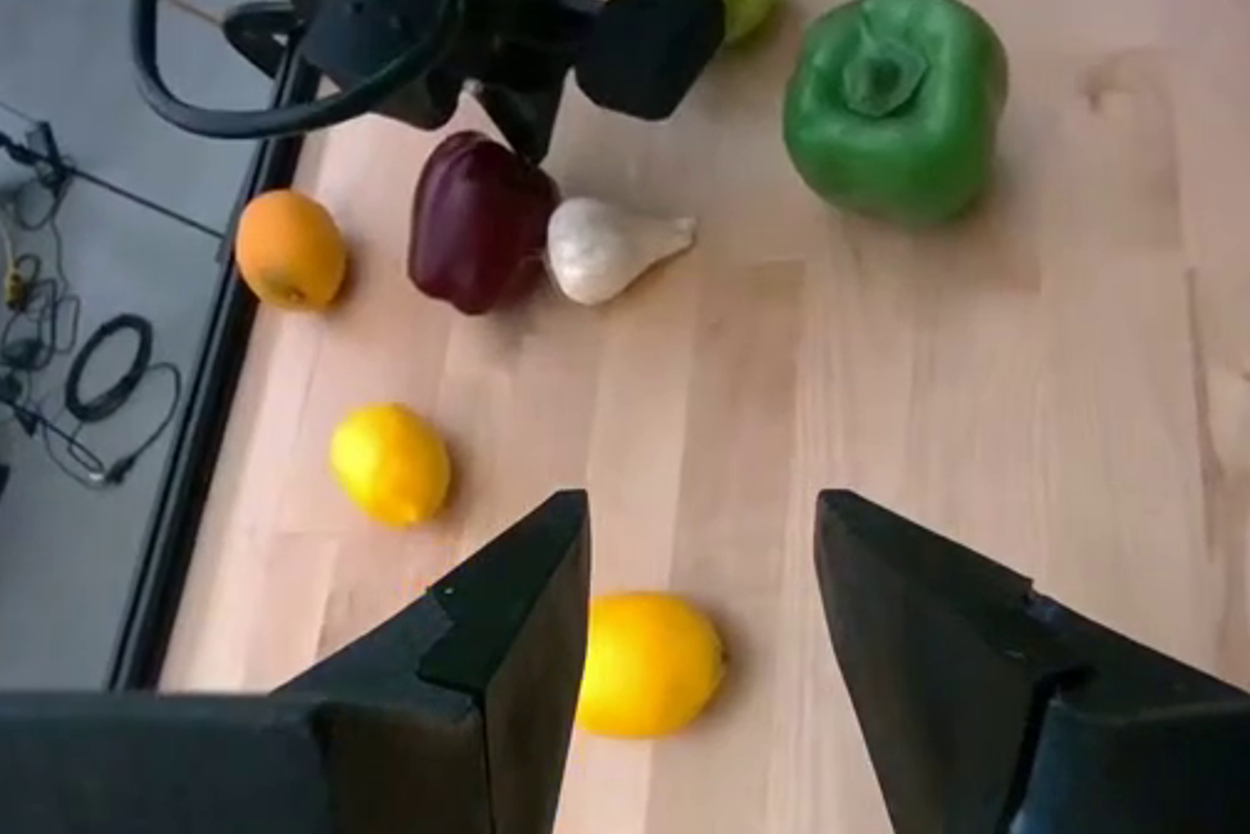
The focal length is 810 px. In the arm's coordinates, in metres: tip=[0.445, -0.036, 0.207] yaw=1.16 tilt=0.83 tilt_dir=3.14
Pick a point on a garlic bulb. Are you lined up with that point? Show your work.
Garlic bulb: pixel (611, 242)
Where the gripper would land if it went straight down: (899, 662)
Error right in the picture ≈ -0.097 m
Error up in the picture ≈ 0.181 m
Picture right, in the arm's axes = (cos(yaw), sin(yaw)) = (cos(1.16), sin(1.16)) = (0.399, 0.917)
Picture up, in the arm's axes = (-sin(yaw), cos(yaw)) = (-0.917, 0.399)
Move = error right × picture right + error up × picture up = -0.097 × (0.399, 0.917) + 0.181 × (-0.917, 0.399) = (-0.205, -0.017) m
New position = tip + move = (0.445, -0.036) + (-0.205, -0.017) = (0.240, -0.053) m
Length of the move = √((-0.205)² + (-0.017)²) = 0.206 m
Lined up (within 0.02 m)? 0.206 ≥ 0.02, so no
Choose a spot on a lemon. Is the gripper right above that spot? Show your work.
Lemon: pixel (390, 452)
Where the gripper would land if it went straight down: (899, 662)
Error right in the picture ≈ -0.207 m
Error up in the picture ≈ 0.095 m
Picture right, in the arm's axes = (cos(yaw), sin(yaw)) = (cos(1.16), sin(1.16)) = (0.399, 0.917)
Picture up, in the arm's axes = (-sin(yaw), cos(yaw)) = (-0.917, 0.399)
Move = error right × picture right + error up × picture up = -0.207 × (0.399, 0.917) + 0.095 × (-0.917, 0.399) = (-0.170, -0.152) m
New position = tip + move = (0.445, -0.036) + (-0.170, -0.152) = (0.275, -0.188) m
Length of the move = √((-0.170)² + (-0.152)²) = 0.228 m
Lined up (within 0.02 m)? 0.228 ≥ 0.02, so no
